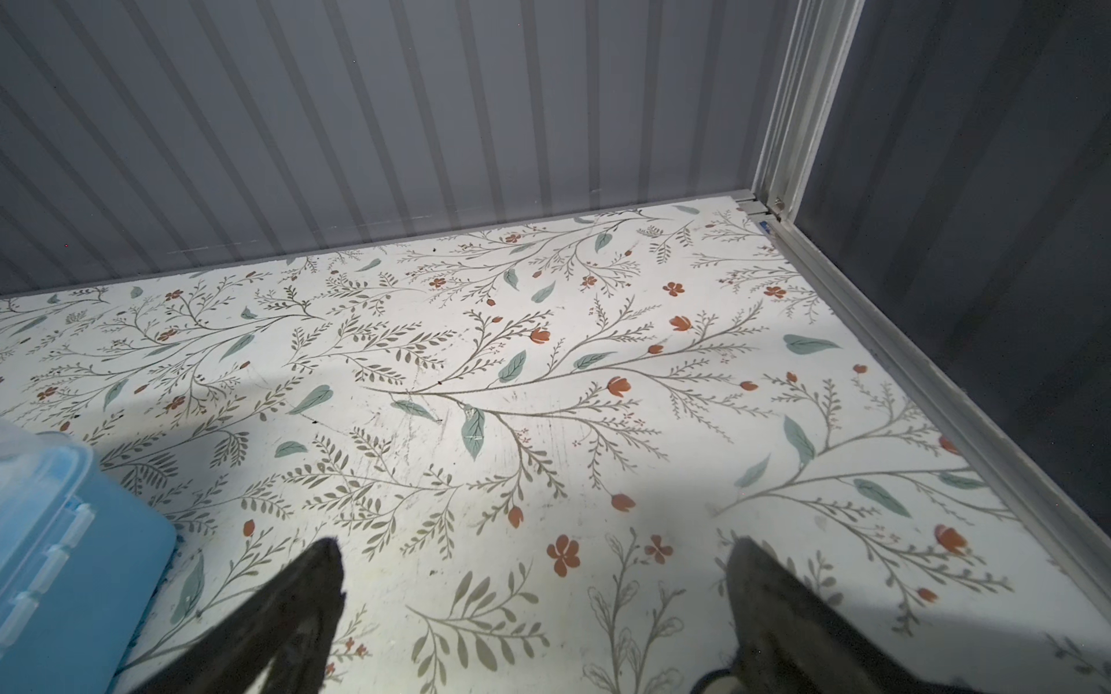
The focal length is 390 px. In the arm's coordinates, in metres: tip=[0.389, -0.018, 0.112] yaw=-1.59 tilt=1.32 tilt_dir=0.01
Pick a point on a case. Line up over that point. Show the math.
Case: pixel (73, 571)
Where the gripper would land: (558, 667)
Gap right in the image ≈ -0.202 m
Gap up in the image ≈ 0.027 m
Image right, in the arm's axes = (cos(yaw), sin(yaw)) = (cos(-1.59), sin(-1.59)) = (-0.019, -1.000)
Image up, in the arm's axes = (-sin(yaw), cos(yaw)) = (1.000, -0.019)
Move = gap right × image right + gap up × image up = -0.202 × (-0.019, -1.000) + 0.027 × (1.000, -0.019) = (0.031, 0.201) m
New position = tip + move = (0.389, -0.018) + (0.031, 0.201) = (0.420, 0.183) m
Length of the move = √(0.031² + 0.201²) = 0.203 m
Lined up already (within 0.02 m)? 0.203 ≥ 0.02, so no
